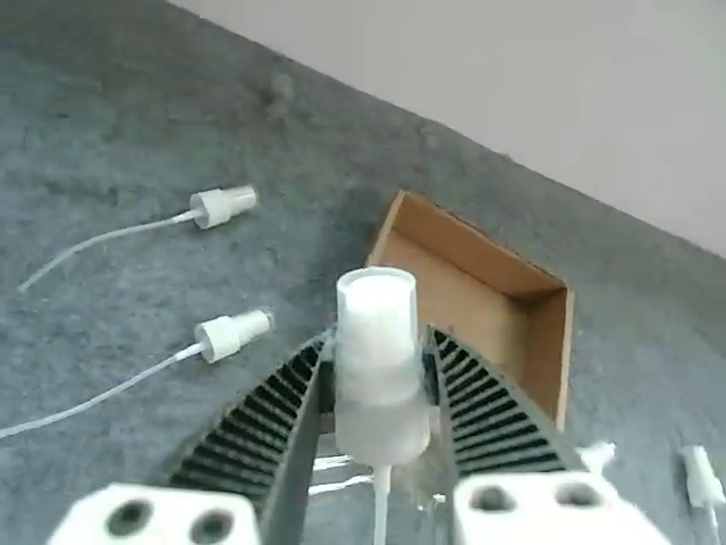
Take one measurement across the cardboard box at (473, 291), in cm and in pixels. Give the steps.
Real span ≈ 15.7 cm
Opposite edges: (382, 226), (569, 360)
Span in pixels = sqrt((569 - 382)^2 + (360 - 226)^2) = 230 px
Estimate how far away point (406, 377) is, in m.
0.125
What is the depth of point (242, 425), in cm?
9.9
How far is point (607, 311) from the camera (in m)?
0.458
